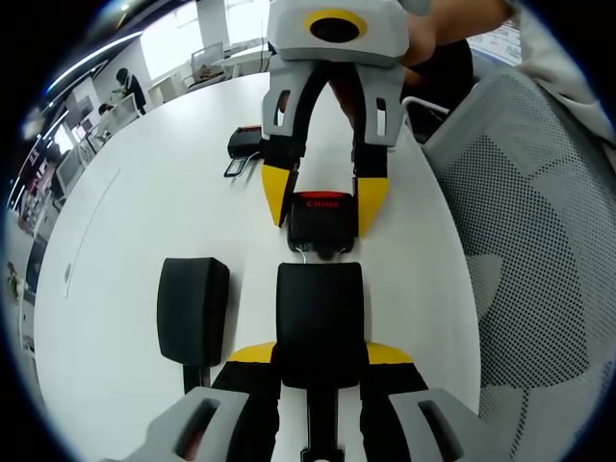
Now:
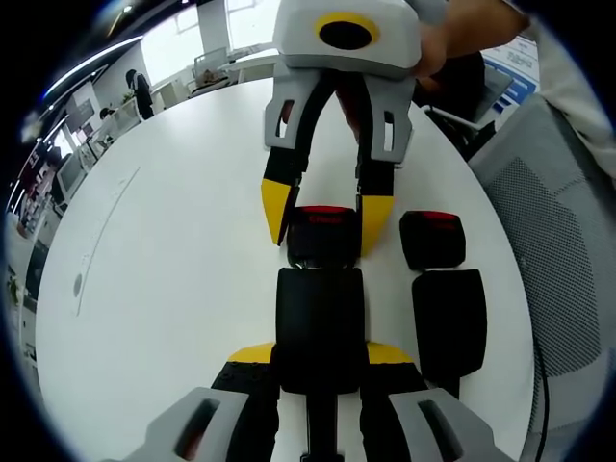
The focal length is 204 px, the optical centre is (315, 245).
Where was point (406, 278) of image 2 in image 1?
hidden
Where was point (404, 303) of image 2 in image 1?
hidden
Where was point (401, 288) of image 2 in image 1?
hidden
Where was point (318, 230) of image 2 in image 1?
moved
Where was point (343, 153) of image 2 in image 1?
hidden
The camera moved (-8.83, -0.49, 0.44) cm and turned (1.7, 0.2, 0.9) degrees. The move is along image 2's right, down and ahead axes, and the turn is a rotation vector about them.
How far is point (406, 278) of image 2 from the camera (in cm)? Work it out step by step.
Same point in image 1: hidden, so can't triangulate
Depth ≈ 15.0 cm
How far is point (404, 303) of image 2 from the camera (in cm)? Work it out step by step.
Same point in image 1: hidden, so can't triangulate
Depth ≈ 14.0 cm
